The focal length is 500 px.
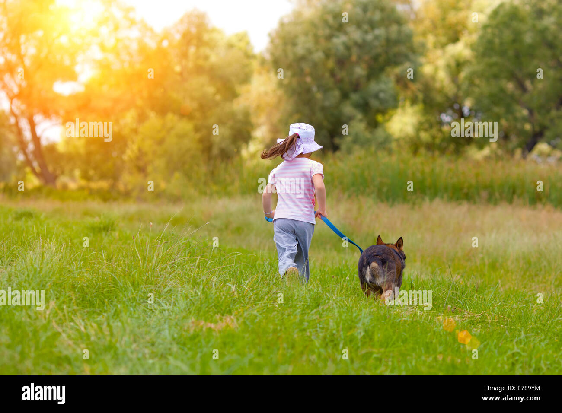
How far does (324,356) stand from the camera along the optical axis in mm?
3740

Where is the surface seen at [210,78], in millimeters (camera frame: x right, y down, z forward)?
(-4876, -8843, 34531)

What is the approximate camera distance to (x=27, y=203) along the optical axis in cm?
1537

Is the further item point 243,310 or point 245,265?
point 245,265

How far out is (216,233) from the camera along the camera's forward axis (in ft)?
38.4

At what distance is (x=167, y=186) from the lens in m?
23.1

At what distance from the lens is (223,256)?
6324mm

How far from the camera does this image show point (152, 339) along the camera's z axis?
3.61 m

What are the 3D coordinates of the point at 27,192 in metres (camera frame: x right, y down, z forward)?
(-11.88, -0.66, 23.45)

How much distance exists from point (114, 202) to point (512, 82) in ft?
87.8

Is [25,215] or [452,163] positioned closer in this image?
[25,215]

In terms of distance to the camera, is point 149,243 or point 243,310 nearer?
point 243,310

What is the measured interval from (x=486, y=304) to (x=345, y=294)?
5.72 ft

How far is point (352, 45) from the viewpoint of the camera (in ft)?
105

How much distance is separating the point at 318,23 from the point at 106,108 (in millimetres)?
14258

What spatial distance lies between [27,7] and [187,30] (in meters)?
12.9

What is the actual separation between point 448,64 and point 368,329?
3569cm

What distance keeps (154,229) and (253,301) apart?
7076 mm

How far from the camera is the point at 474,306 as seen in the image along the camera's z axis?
5.77 metres

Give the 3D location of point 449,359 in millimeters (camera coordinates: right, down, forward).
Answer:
(1321, 1202, 3926)

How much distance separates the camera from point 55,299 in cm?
418
